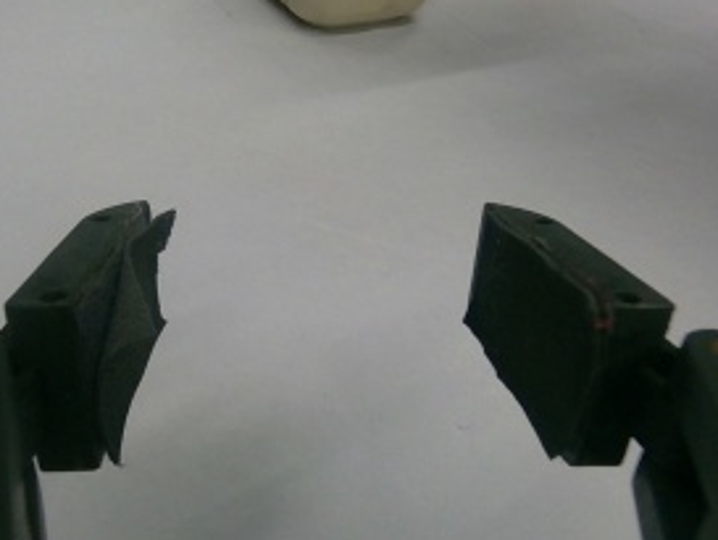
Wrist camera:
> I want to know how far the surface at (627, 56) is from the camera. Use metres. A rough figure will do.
About 0.34 m.
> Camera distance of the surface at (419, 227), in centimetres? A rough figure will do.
About 20 cm.
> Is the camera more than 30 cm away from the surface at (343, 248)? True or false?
False.
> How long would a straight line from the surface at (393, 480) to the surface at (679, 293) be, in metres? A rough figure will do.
About 0.13 m.
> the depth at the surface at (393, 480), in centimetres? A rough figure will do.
About 14 cm.
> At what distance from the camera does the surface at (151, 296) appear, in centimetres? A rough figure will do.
About 10 cm.
